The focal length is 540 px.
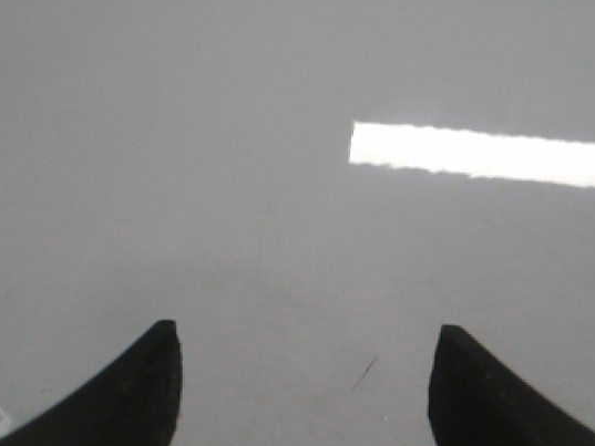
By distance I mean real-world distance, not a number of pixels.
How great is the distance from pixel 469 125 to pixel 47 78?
20.2 cm

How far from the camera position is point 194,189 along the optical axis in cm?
24.8

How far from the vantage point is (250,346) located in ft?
0.755

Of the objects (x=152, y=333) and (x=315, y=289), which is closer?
(x=152, y=333)

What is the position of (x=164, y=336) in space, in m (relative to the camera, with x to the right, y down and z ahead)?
(-0.024, 0.021, 0.102)

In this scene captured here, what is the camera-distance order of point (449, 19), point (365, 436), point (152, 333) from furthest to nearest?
1. point (449, 19)
2. point (365, 436)
3. point (152, 333)

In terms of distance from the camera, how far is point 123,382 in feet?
0.286

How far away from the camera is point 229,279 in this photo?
0.777 feet

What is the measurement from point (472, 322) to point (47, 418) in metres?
0.192

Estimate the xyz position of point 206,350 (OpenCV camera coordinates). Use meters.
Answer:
(-0.038, 0.053, 0.230)

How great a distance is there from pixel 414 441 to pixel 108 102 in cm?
20.2

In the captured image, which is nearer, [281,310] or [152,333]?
[152,333]

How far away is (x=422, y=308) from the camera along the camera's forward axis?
0.236 metres

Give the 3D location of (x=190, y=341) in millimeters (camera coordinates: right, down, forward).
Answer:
(-45, 49, 231)

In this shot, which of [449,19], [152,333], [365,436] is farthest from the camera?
[449,19]

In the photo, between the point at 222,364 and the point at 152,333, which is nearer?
the point at 152,333

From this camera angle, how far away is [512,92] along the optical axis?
26.3cm

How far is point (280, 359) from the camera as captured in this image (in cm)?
22.9

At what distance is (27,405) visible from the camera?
223 millimetres

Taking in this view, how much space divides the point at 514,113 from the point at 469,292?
9.1cm

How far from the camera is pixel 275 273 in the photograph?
0.238 metres

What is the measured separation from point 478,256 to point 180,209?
0.134m
